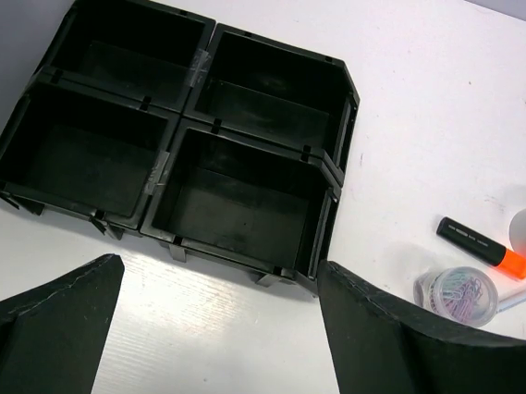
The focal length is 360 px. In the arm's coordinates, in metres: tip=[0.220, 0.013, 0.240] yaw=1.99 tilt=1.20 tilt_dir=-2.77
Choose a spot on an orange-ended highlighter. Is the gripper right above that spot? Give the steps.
Orange-ended highlighter: pixel (506, 261)
Spot straight below the gripper: (200, 311)
Offset right in the picture: about 0.338 m
Offset up in the picture: about 0.059 m
Picture right, in the arm's axes = (cos(yaw), sin(yaw)) = (cos(1.99), sin(1.99)) = (-0.407, 0.913)
Picture up, in the arm's axes = (-sin(yaw), cos(yaw)) = (-0.913, -0.407)
Move = offset right * picture right + offset up * picture up = 0.338 * (-0.407, 0.913) + 0.059 * (-0.913, -0.407) = (-0.191, 0.285) m
Target = tip + move = (0.220, 0.013) + (-0.191, 0.285) = (0.029, 0.298) m
Distance to move = sqrt((-0.191)^2 + 0.285^2) = 0.343 m
Lined up (within 0.02 m)? 0.343 >= 0.02, so no
